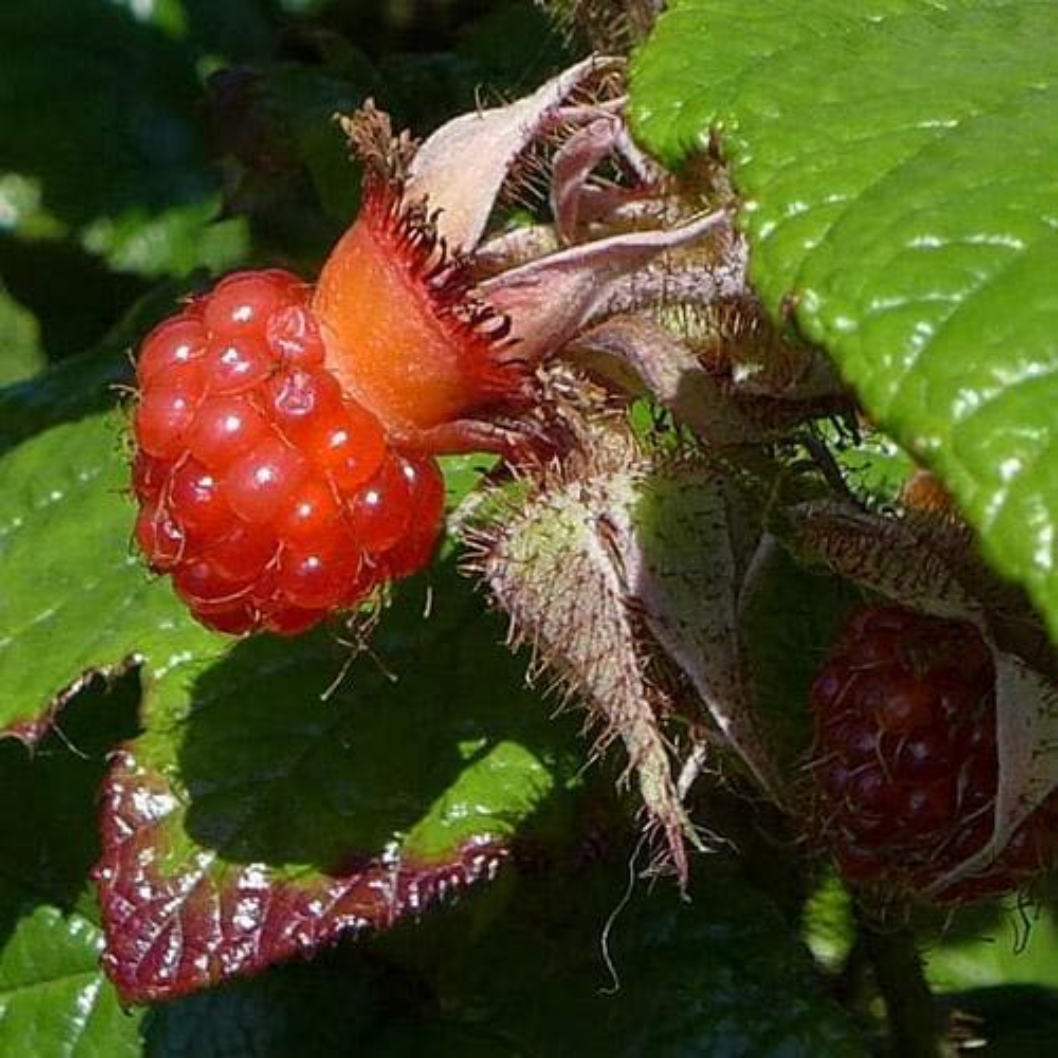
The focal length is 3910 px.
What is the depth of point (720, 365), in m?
0.166
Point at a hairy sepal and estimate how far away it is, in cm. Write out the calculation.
Position in the image: (633, 610)
Opposite edges: (574, 458), (684, 881)
Size in pixels = sqrt((684 - 574)**2 + (881 - 458)**2) = 437 px
Actual size ~ 1.9 cm
Distance = focal length * actual size / size in pixels = 3910 * 1.9 / 437 = 17.0 cm
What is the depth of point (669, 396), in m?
0.165
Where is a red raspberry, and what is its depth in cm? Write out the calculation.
Position in the image: (269, 466)
Opposite edges: (197, 301), (333, 610)
Size in pixels = sqrt((333 - 197)**2 + (610 - 301)**2) = 338 px
Actual size ~ 1.4 cm
Distance = focal length * actual size / size in pixels = 3910 * 1.4 / 338 = 16.2 cm
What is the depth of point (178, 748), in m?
0.188
